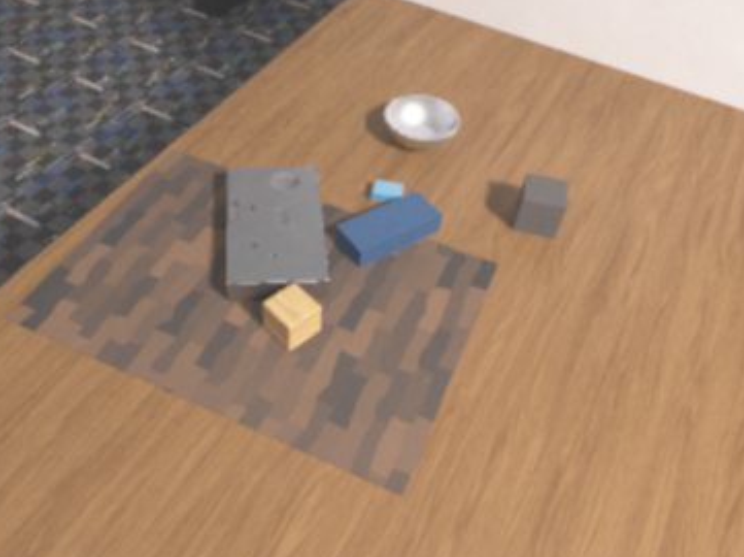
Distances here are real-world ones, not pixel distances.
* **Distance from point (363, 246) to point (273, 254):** 3.6 inches
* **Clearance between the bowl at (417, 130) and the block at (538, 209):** 4.2 inches
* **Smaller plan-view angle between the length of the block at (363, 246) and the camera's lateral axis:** 36 deg
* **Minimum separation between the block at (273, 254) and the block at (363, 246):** 0.6 inches
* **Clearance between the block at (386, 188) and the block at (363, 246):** 0.4 inches
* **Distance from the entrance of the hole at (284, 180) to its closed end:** 0.3 inches
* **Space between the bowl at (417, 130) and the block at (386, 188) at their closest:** 2.4 inches
